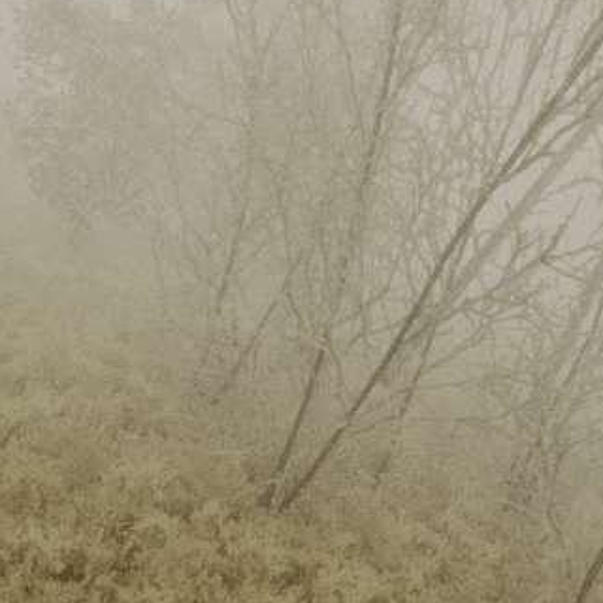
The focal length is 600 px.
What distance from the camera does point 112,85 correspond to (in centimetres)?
1464

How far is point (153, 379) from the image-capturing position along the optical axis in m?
9.85

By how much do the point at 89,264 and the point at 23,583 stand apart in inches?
358

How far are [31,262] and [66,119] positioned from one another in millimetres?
3697

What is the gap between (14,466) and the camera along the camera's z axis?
21.3 ft

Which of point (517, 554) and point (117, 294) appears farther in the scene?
point (117, 294)

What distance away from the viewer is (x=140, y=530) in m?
6.31

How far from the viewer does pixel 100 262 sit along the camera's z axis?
14592 mm

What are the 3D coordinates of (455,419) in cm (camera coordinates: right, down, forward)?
(161, 124, 604)

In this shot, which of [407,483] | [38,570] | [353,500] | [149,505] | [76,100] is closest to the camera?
[38,570]

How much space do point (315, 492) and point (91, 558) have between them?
318cm

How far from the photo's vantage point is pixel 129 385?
32.3 ft

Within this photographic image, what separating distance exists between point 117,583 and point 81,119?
447 inches

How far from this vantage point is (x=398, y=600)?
6480 mm

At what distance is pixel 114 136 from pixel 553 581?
12.6 meters

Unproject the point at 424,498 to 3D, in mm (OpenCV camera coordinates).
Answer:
(1738, 2772, 8057)

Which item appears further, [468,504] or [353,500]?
[353,500]

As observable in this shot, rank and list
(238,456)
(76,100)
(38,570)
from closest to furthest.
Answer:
(38,570), (238,456), (76,100)

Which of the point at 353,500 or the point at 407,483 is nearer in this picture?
the point at 353,500

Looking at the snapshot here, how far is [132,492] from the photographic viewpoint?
6.98 metres

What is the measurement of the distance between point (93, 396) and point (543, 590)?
6454mm

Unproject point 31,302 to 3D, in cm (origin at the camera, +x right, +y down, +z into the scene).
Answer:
(-446, 9, 1064)

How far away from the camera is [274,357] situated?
1255 centimetres
